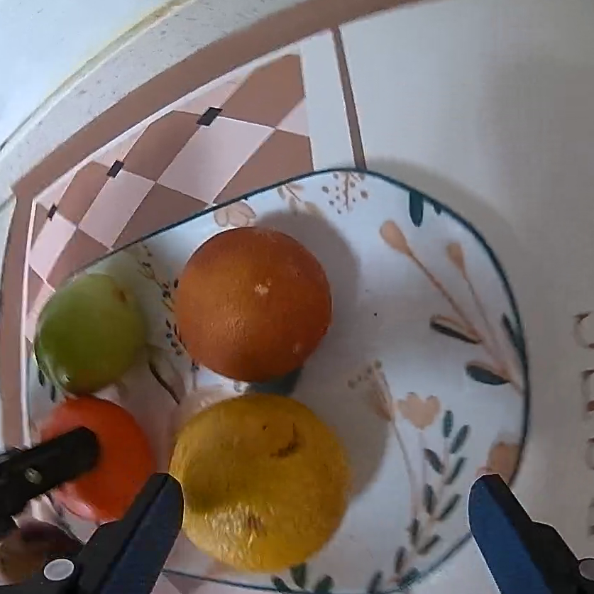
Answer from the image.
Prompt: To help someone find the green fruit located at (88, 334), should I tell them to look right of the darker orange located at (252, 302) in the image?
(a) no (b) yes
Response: a

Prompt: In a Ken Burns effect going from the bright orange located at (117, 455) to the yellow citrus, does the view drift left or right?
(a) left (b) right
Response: b

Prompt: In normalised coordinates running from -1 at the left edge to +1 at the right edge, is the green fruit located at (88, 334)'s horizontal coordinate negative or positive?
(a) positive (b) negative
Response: b

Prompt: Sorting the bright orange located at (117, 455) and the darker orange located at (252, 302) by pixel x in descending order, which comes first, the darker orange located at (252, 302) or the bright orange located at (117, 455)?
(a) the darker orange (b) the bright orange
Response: a

